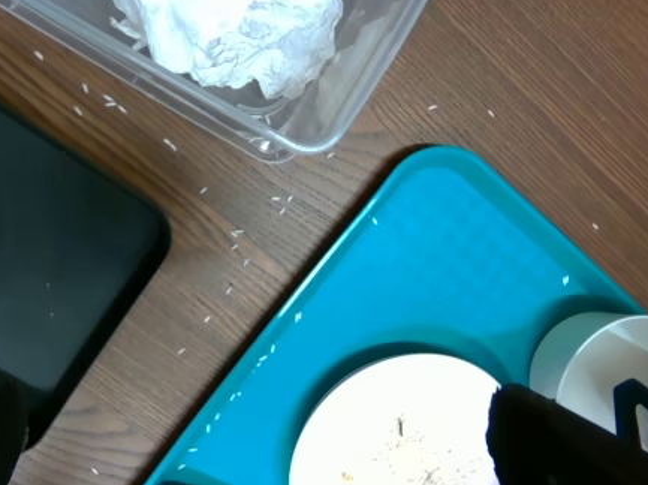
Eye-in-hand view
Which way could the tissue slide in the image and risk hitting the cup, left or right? Right
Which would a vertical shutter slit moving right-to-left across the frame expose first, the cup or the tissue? The cup
